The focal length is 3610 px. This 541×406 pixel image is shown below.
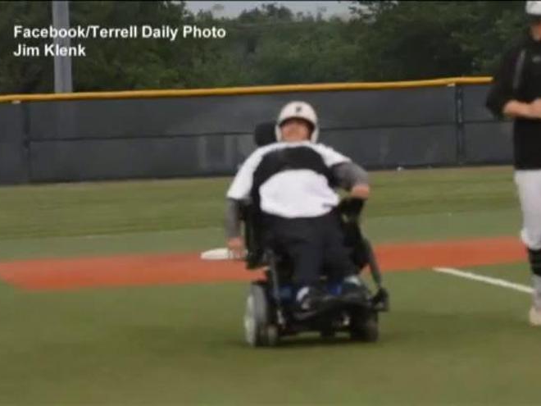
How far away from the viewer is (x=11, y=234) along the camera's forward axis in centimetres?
3680

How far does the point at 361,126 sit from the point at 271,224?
3849 cm

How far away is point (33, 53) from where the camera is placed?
45116 mm

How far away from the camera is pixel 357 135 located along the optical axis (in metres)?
56.9

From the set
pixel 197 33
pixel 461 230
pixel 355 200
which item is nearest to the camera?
pixel 355 200

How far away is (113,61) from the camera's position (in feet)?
175

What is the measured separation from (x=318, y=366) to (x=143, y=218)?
2390cm

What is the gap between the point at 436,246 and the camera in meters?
30.0

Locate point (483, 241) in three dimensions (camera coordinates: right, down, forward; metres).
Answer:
(1.81, 0.33, 30.69)

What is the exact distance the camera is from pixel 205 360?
681 inches

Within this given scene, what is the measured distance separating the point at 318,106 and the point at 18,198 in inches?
322

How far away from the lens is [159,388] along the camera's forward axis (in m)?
15.6

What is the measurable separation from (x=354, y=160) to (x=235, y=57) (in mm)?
5800

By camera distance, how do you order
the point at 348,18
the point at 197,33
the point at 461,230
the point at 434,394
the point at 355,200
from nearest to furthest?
the point at 434,394, the point at 355,200, the point at 348,18, the point at 461,230, the point at 197,33

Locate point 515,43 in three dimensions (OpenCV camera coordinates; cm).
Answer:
(133, -87, 1965)

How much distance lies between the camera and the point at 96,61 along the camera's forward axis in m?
51.5

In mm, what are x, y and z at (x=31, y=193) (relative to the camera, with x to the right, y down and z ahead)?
(-3385, -128, 51119)

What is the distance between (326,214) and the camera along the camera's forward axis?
1847 centimetres

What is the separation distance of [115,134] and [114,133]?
4cm

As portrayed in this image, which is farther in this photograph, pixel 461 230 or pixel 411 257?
pixel 461 230

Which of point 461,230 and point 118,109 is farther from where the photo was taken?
point 118,109

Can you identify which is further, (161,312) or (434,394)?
(161,312)

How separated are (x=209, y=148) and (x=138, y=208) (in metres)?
12.9
